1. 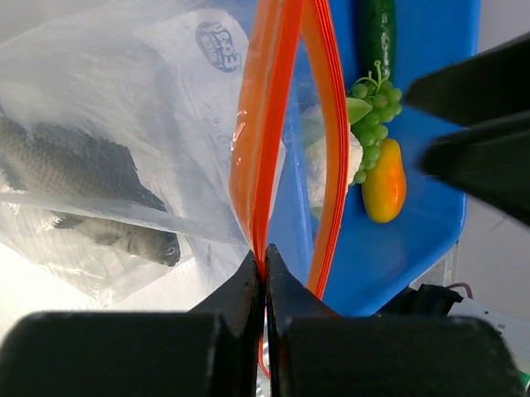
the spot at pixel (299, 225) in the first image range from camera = 29.7 cm.
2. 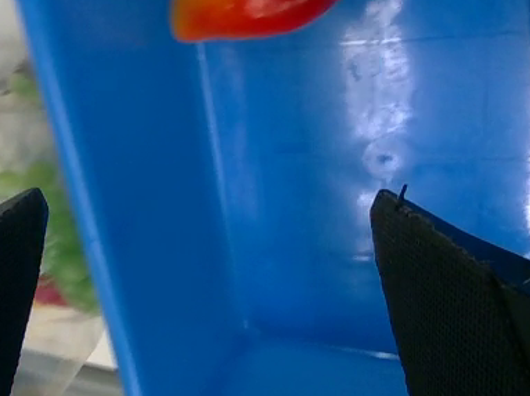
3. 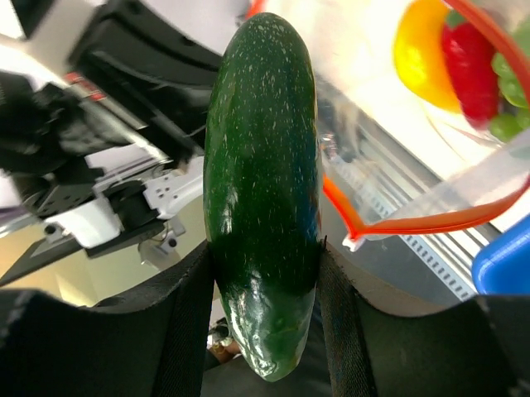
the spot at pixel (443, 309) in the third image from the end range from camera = 50.7 cm.
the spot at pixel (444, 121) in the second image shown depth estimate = 33.4 cm.
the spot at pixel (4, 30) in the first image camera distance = 24.3 cm.
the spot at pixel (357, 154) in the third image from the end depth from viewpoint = 37.0 cm.
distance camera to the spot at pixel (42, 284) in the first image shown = 28.7 cm.
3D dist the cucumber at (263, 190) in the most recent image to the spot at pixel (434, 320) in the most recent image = 7.2 cm.
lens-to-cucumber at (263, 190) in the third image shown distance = 10.8 cm.
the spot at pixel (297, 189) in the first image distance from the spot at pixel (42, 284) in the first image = 22.2 cm.
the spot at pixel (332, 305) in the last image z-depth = 10.6 cm.
